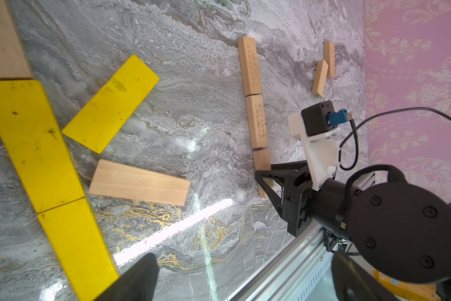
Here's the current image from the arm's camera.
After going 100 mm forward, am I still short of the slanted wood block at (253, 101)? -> yes
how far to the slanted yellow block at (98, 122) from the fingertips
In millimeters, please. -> 163 mm
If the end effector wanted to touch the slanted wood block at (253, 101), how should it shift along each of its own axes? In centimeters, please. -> right by 1.3 cm, up by 3.7 cm, forward by 21.7 cm
